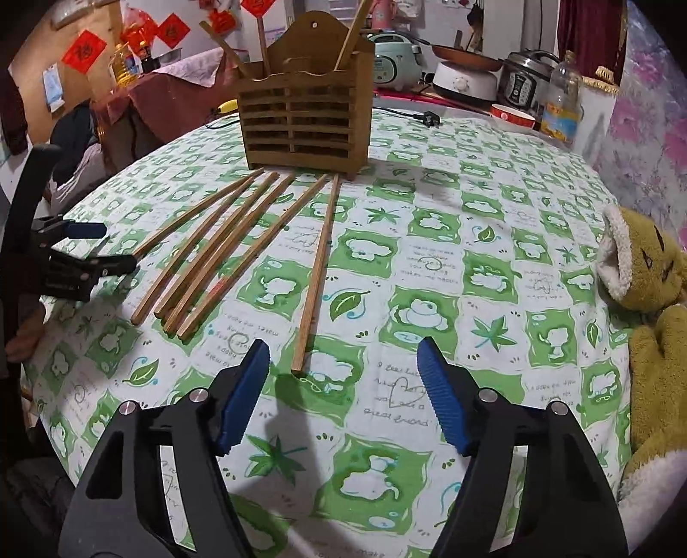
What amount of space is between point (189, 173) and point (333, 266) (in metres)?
0.280

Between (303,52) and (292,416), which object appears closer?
(292,416)

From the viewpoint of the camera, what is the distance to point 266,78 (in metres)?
0.211

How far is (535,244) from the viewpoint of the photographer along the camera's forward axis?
191 mm

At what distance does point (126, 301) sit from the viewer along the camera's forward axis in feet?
0.512

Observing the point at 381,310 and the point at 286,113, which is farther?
the point at 286,113

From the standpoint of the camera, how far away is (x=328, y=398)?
0.387ft

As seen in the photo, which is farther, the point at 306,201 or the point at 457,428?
the point at 306,201

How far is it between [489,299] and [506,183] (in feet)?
0.658

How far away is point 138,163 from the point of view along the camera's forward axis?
0.390m

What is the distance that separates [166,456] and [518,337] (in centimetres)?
21.0

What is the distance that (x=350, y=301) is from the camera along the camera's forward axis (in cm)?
15.8

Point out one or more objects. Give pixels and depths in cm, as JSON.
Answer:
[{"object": "slatted wooden holder", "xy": [305, 125], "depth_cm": 24.0}, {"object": "green-and-white tablecloth", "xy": [472, 275], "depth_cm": 16.9}]

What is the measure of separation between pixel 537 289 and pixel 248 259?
0.216m

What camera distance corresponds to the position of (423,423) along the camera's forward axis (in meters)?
0.107

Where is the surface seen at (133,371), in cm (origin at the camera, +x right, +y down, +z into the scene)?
(-13.2, 6.1, 11.8)

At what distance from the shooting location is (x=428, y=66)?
1.691 metres

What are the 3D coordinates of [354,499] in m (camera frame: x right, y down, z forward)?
(0.004, 0.096, 0.082)
